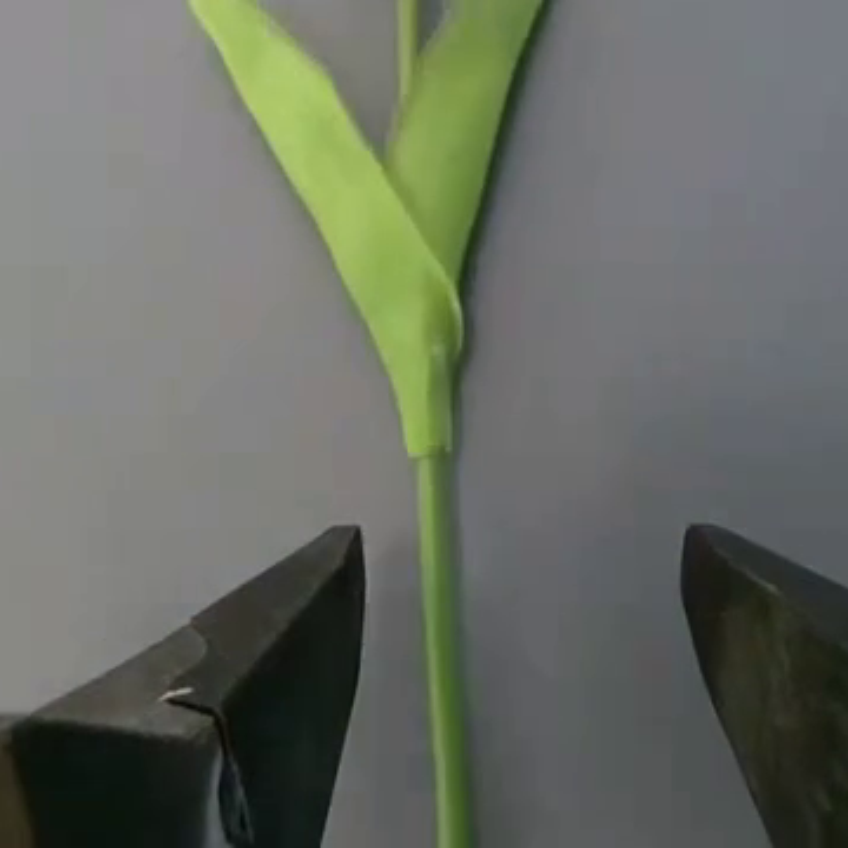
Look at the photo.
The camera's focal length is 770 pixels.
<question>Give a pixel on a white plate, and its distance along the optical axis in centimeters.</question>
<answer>This image doesn't seem to have a white plate in it.</answer>
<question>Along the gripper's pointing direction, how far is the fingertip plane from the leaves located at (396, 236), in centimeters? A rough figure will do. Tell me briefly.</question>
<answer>Approximately 4 centimeters.</answer>
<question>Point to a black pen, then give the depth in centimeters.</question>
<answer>No black pen in view, so I can't say.</answer>
